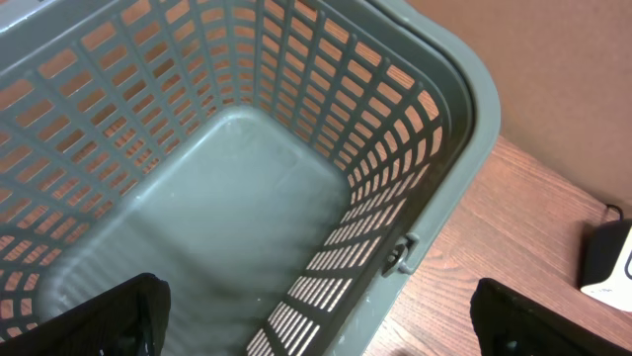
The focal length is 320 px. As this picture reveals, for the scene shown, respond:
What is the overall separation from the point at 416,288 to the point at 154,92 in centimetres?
41.8

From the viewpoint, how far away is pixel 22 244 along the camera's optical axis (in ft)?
1.08

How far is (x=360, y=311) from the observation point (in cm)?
17.0

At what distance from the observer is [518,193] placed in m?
0.54

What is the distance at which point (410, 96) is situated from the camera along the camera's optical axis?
0.876 feet

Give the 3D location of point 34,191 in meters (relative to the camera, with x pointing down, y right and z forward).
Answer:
(0.011, -0.258, 0.289)

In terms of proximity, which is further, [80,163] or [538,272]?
[538,272]

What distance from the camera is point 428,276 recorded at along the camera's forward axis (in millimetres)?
467

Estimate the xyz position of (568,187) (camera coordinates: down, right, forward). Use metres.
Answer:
(0.015, 0.443, 0.560)

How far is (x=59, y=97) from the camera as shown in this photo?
251mm

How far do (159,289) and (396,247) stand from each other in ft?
0.42

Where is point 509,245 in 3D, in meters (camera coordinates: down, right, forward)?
(0.106, 0.304, 0.504)

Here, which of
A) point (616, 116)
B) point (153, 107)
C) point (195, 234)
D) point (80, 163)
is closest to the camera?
point (80, 163)

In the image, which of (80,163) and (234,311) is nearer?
(80,163)

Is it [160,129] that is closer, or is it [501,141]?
[160,129]

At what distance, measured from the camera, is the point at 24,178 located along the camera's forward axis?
0.29 m

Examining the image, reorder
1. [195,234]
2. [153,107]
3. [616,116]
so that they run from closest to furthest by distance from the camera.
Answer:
[153,107], [195,234], [616,116]

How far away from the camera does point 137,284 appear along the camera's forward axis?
0.278ft

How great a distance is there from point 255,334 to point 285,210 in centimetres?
16.0

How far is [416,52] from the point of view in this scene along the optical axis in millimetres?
236

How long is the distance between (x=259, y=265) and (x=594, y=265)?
1.647 feet

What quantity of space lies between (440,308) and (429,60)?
36.2cm

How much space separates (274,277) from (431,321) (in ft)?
0.75
